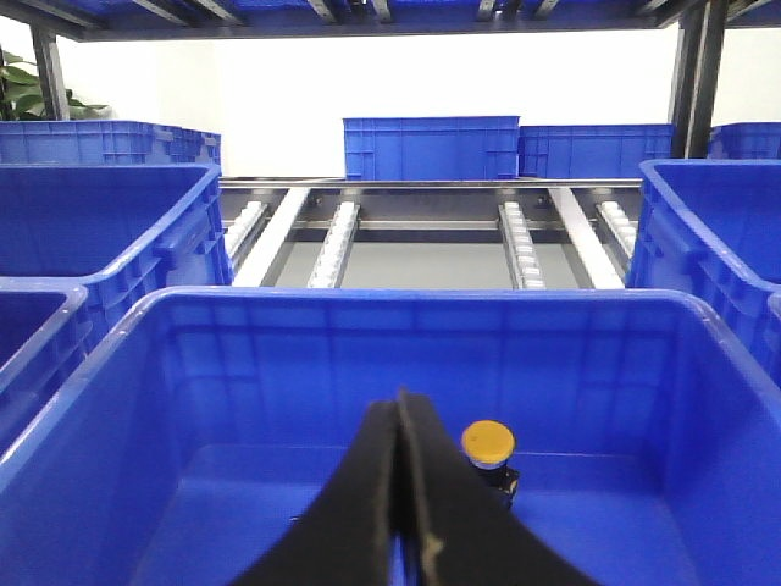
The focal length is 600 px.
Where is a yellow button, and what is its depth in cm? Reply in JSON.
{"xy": [486, 440], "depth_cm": 44.0}
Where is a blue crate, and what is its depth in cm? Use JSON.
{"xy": [126, 232], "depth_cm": 81.7}
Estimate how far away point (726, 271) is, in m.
0.514
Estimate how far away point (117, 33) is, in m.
2.016
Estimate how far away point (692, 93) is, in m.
1.747
